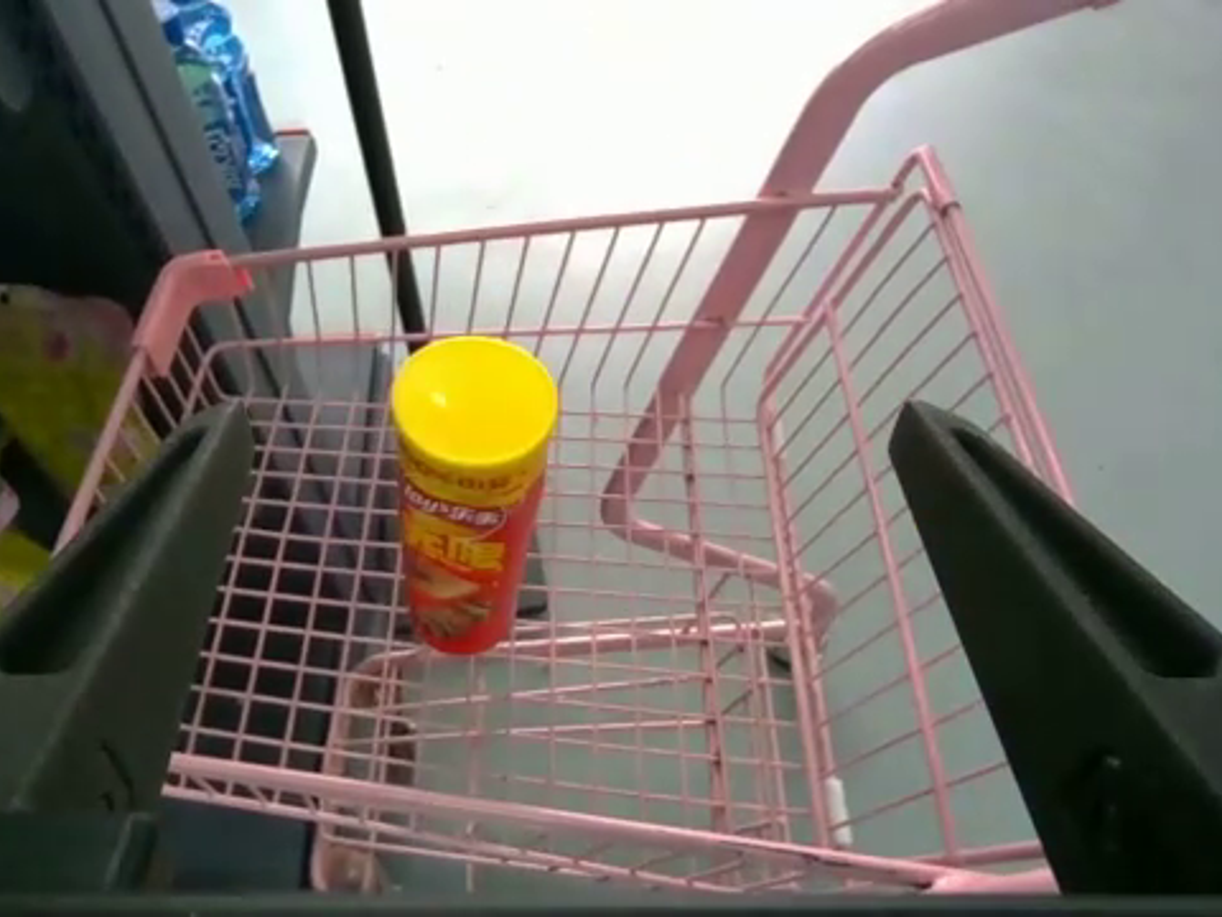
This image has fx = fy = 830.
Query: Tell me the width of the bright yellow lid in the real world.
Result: 6.5 cm
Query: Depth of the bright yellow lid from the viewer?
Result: 33.6 cm
